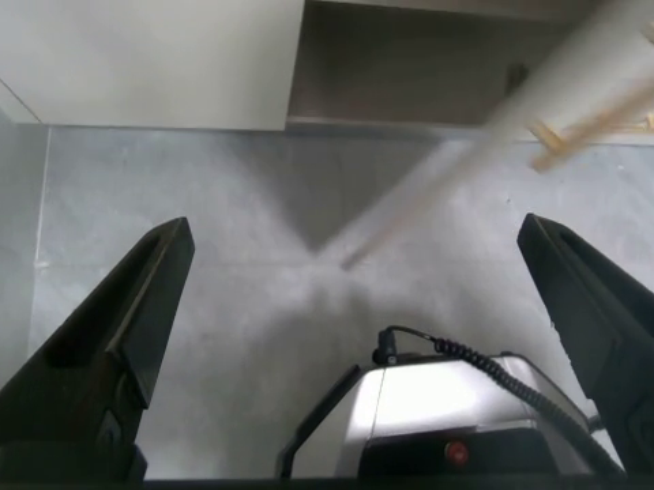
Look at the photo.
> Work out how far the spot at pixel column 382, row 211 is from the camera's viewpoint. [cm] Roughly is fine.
91
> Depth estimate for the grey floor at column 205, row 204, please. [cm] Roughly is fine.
85
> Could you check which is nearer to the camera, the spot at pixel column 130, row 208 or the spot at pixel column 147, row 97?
spot at pixel column 147, row 97
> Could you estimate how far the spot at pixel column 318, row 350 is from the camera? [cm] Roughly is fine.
83
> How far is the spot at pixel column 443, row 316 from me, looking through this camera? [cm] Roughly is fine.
88
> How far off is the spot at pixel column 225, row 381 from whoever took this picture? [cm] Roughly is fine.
79
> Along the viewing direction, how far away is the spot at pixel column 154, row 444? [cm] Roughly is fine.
75
